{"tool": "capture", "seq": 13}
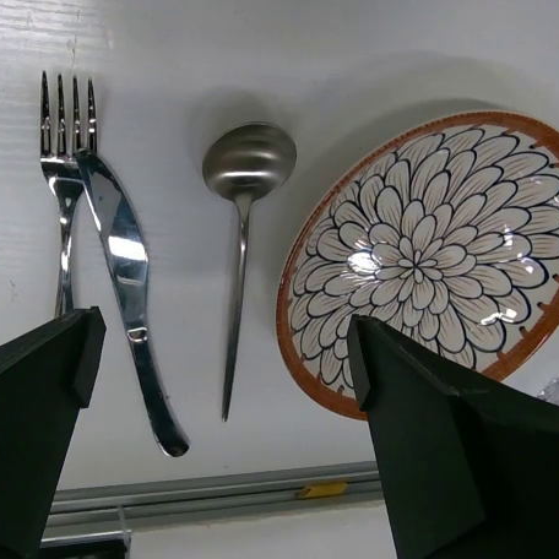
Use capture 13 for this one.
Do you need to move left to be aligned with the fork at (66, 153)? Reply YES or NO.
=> YES.
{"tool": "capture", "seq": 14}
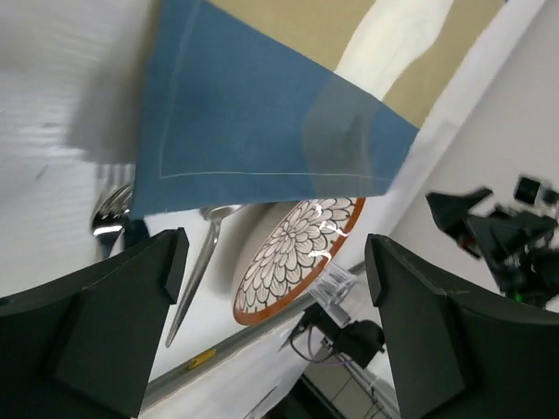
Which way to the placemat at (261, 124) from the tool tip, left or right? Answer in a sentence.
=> Compared with the jaws, the placemat at (261, 124) is off to the left.
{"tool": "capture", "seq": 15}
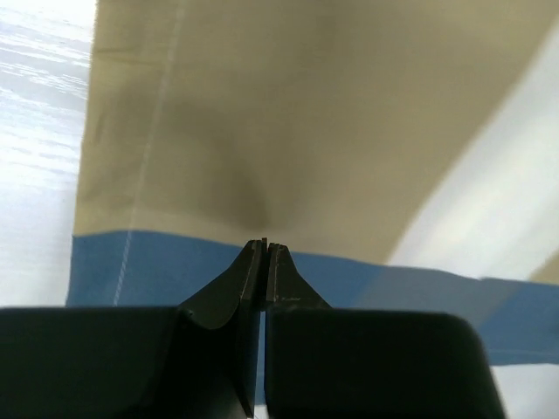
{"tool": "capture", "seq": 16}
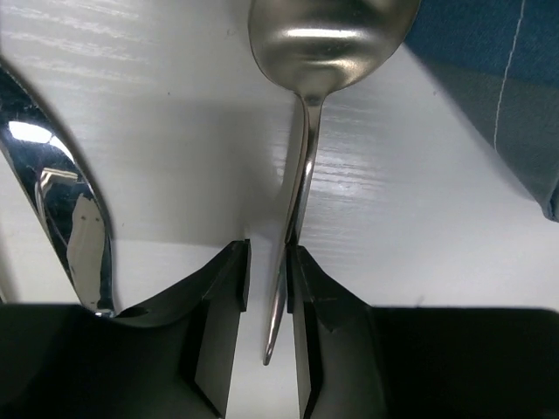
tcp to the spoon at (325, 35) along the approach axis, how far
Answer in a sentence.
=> The forward offset of the spoon at (325, 35) from the gripper's fingertips along the gripper's pointing direction is 1.7 cm.
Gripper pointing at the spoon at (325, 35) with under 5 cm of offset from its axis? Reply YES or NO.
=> NO.
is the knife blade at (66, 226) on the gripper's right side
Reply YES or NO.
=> NO.
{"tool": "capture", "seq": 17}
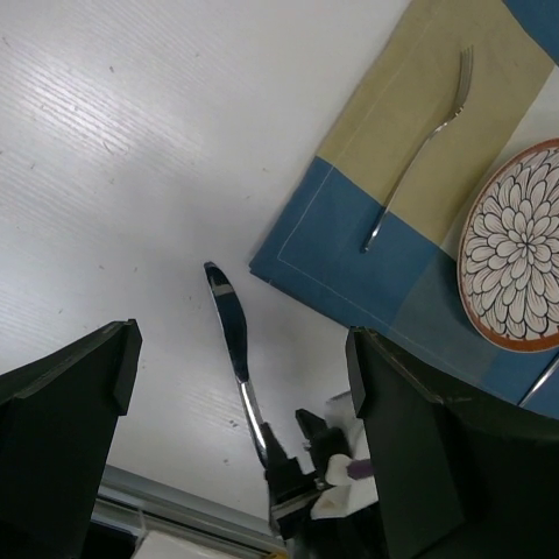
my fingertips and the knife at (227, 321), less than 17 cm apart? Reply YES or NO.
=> NO.
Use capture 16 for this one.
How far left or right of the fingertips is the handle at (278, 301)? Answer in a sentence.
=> The side-to-side move that centers the gripper on the handle at (278, 301) is 0.6 cm to the right.
